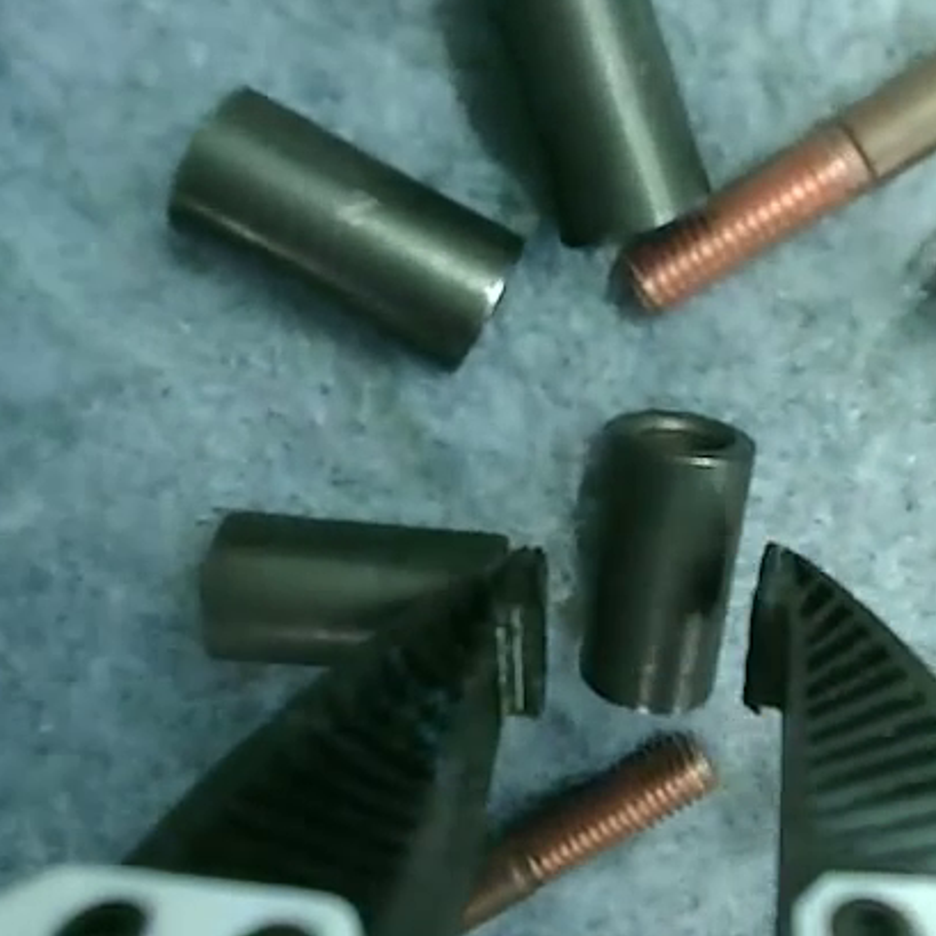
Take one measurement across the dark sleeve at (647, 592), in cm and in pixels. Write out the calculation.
Physical size: about 3.7 cm
Edges: (627, 709), (679, 414)
Apparent size = sqrt((679 - 627)^2 + (709 - 414)^2) = 300 px
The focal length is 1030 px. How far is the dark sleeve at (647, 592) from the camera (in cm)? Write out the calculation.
Depth = focal length * physical size / apparent size = 1030 * 3.7 / 300 = 12.7 cm
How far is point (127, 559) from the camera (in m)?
0.130
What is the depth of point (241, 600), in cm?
11.9
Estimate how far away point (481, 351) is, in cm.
12.6
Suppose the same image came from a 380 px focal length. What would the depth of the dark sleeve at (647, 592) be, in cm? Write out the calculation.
Depth = focal length * physical size / apparent size = 380 * 3.7 / 300 = 4.7 cm
